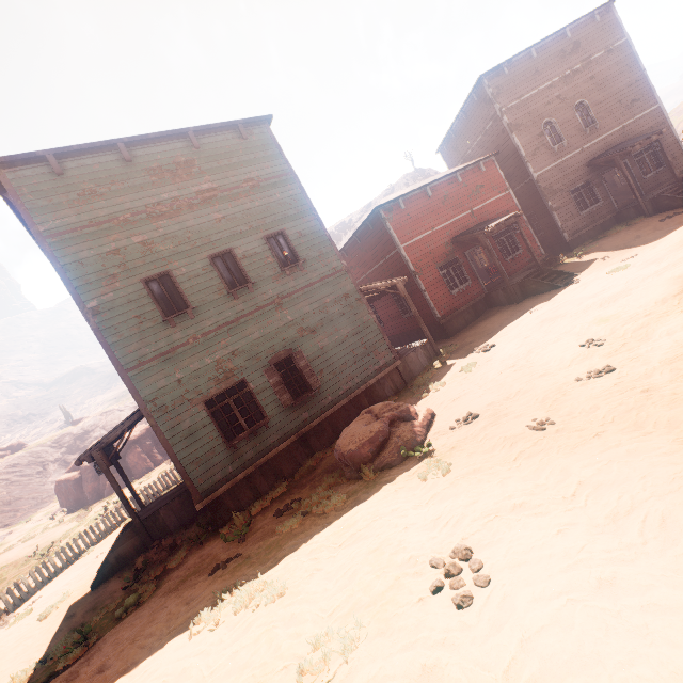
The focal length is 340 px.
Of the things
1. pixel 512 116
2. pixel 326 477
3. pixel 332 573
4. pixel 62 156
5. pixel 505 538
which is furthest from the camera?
pixel 512 116

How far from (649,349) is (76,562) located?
70.2ft

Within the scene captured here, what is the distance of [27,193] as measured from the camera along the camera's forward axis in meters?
8.86

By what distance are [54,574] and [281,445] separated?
1270 cm

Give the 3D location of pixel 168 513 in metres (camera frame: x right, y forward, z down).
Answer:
(-5.74, 11.30, 5.71)

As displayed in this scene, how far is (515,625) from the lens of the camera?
2404 mm

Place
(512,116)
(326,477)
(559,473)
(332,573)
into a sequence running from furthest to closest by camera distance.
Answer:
1. (512,116)
2. (326,477)
3. (332,573)
4. (559,473)

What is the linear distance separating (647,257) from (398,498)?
40.8 feet

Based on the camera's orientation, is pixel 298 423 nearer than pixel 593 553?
No

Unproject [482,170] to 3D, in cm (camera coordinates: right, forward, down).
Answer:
(753, 1819, -912)

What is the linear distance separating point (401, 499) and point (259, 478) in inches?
233

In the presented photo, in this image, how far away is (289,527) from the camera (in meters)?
6.61

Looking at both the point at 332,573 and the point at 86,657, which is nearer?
the point at 332,573

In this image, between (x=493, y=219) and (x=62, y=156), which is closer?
(x=62, y=156)

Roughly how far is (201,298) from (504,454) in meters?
8.91

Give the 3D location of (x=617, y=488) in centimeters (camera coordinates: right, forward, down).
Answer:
(269, 333, 143)

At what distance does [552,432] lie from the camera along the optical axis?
525 cm

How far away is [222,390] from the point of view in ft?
32.7

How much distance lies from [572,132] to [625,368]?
19.0 metres

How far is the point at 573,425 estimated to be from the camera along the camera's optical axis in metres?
5.12

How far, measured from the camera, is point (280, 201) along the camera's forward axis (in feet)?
39.9

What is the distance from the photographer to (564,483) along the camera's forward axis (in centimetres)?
377

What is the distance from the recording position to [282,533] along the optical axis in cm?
666
